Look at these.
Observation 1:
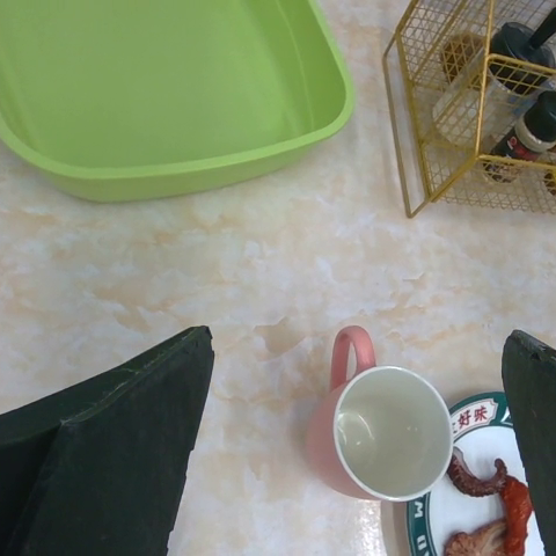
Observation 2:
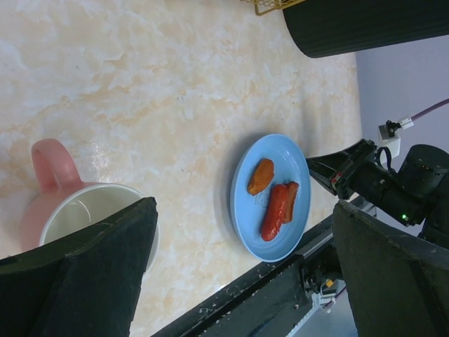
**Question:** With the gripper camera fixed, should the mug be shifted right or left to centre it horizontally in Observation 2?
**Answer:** right

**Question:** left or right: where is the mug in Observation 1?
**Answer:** right

